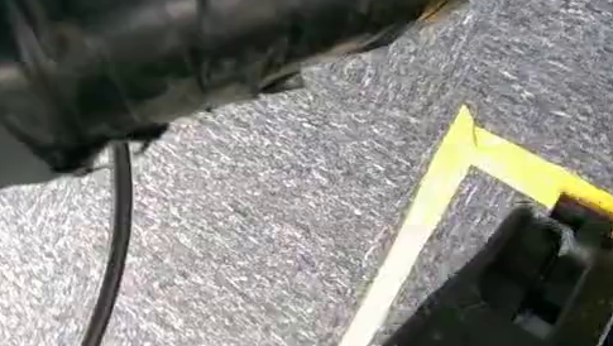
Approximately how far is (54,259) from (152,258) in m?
0.10

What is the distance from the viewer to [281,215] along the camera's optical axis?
416mm

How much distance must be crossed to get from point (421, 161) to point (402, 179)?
1.9 cm

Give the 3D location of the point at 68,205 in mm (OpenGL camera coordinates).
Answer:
(-204, -28, -478)

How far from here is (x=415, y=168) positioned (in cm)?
38.8

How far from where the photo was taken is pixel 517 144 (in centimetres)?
36.7

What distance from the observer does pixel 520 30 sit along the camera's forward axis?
0.38 meters

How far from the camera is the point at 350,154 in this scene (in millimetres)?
405

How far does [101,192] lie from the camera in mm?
468

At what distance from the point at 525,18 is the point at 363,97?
0.409 feet

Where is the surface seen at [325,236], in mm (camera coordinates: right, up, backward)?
(14, -47, -403)

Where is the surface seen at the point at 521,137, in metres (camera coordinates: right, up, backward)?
(0.146, 0.024, -0.367)

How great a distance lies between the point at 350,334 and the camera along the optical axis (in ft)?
1.27

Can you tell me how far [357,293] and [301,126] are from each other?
131mm

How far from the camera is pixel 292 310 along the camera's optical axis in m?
0.40

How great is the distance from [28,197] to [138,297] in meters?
0.14

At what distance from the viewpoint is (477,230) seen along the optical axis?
369 millimetres
